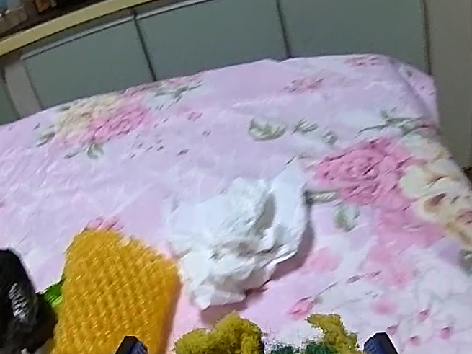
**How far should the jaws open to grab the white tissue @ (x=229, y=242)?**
7.6 centimeters

